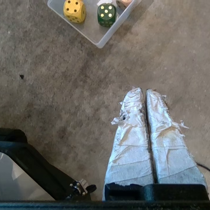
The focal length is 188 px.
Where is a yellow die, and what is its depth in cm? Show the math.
Pixel: (74, 10)
Edges: (63, 11), (85, 11)
Size in pixels = 85 − 63 = 22 px
True size ≈ 6.2 cm
Depth = focal length × true size / size in pixels = 188 × 6.2 / 22 = 53.0 cm
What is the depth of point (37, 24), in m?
0.58
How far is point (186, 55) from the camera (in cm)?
58.4
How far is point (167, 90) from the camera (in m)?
0.58
